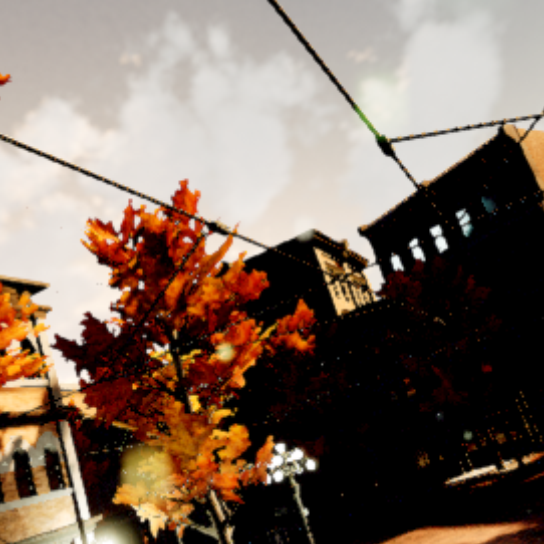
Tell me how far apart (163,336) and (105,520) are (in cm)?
2931

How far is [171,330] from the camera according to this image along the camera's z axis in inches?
586

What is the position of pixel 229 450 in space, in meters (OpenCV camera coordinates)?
(-0.97, 4.04, 14.22)

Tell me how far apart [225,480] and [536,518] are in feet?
29.6

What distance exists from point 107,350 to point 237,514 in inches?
1036

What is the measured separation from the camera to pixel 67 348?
1487 cm

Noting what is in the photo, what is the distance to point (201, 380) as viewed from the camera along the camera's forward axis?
14200 mm

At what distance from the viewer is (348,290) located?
41258 mm

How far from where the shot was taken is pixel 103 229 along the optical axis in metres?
13.6

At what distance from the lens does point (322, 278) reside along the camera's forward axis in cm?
3662

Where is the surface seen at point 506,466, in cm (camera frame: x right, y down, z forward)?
(1040, 875, 2848)

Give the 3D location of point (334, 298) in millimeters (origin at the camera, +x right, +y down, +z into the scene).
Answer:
(3462, 1589, 36552)

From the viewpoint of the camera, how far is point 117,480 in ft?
130

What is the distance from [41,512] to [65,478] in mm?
1201

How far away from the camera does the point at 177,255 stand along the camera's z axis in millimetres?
15093

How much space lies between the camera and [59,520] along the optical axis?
14918 millimetres
